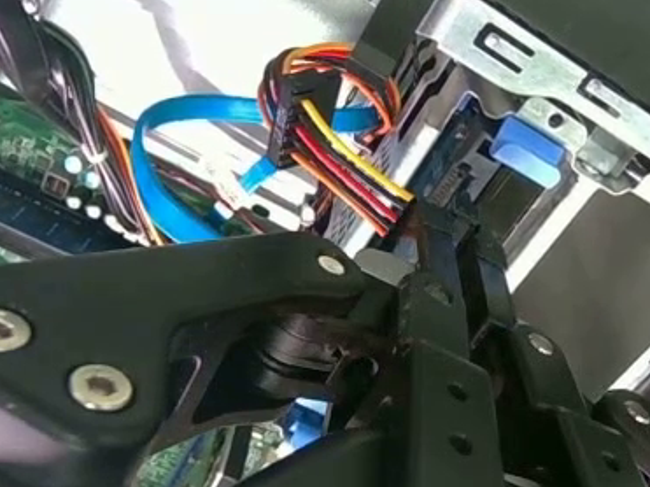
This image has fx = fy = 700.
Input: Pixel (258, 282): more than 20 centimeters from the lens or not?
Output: nope
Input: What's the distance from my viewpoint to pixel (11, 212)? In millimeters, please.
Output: 320
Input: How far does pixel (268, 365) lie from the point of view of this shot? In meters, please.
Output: 0.114
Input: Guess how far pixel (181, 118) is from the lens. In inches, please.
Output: 8.1
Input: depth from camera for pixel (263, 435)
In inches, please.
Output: 15.7
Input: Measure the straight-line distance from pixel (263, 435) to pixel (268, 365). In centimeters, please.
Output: 30.0
